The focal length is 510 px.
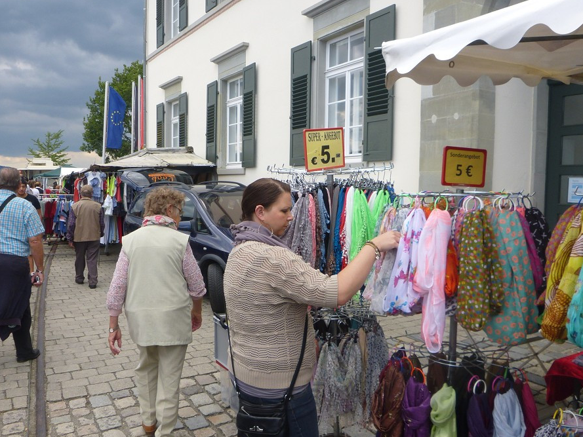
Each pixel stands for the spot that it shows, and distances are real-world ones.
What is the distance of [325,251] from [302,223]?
325 millimetres

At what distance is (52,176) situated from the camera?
34.8 meters

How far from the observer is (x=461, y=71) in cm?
366

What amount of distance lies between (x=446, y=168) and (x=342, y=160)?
2.23ft

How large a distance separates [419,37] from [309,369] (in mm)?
1881

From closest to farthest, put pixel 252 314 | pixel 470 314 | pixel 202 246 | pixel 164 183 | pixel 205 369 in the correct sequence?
pixel 252 314 → pixel 470 314 → pixel 205 369 → pixel 202 246 → pixel 164 183

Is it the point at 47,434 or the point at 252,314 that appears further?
the point at 47,434

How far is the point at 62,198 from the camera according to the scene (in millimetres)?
14594

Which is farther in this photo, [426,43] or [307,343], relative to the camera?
[426,43]

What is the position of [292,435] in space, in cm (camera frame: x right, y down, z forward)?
(0, 93, 216)

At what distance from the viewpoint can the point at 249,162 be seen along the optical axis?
1091 centimetres

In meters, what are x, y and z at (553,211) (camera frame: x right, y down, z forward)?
(3.24, -0.08, 6.33)

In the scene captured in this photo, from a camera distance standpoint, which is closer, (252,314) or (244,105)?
(252,314)

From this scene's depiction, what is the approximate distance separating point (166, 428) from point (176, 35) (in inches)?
524

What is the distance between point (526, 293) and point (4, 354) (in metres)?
5.19

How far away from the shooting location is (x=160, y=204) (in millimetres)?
3506

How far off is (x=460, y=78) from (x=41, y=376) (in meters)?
4.52

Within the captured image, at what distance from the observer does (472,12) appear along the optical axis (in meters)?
6.06

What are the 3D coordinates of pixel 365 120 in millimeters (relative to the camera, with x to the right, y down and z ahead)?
(1114, -1482, 7675)

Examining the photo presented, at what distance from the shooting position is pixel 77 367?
197 inches

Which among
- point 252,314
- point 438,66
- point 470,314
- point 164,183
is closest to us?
point 252,314

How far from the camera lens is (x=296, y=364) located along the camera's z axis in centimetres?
218

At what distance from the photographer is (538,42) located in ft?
10.3
